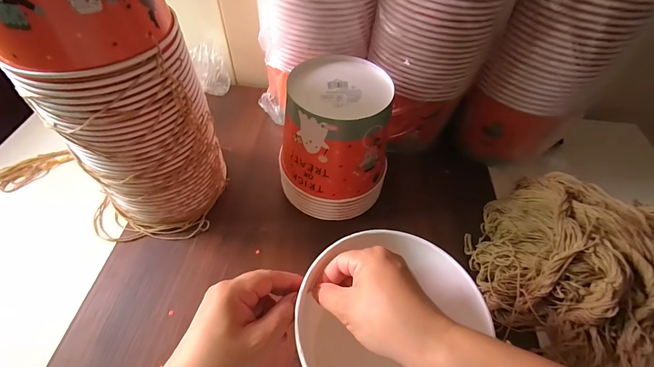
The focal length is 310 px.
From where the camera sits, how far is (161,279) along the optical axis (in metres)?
0.406

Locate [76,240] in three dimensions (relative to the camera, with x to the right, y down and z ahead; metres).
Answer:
(-0.451, 0.103, 0.556)

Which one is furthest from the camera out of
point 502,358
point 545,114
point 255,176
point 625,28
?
point 255,176

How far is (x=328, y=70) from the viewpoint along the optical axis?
0.404 m

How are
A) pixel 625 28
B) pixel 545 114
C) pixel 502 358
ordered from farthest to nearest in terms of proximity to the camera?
pixel 545 114
pixel 625 28
pixel 502 358

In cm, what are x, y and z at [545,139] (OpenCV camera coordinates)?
(32.0, -6.4, 45.3)

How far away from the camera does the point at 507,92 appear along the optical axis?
1.413ft

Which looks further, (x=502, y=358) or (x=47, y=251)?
(x=47, y=251)

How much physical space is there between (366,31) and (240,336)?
16.25 inches

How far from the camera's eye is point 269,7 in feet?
1.356

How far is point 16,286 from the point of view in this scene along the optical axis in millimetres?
487

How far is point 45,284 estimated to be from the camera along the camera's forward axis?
1.690 feet

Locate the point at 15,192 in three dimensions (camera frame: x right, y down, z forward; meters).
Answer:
(-0.486, 0.013, 0.483)

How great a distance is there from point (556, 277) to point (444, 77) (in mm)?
276

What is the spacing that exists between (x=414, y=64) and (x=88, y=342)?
0.515m

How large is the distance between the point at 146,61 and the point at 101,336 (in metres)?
0.314

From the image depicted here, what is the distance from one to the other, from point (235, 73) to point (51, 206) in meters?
0.417

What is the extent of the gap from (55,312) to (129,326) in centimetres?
26.6

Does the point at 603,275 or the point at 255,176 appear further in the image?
the point at 255,176

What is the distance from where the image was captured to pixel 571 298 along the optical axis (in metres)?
0.363

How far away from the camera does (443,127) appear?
20.71 inches

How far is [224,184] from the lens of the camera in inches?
19.59

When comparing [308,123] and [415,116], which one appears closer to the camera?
[308,123]
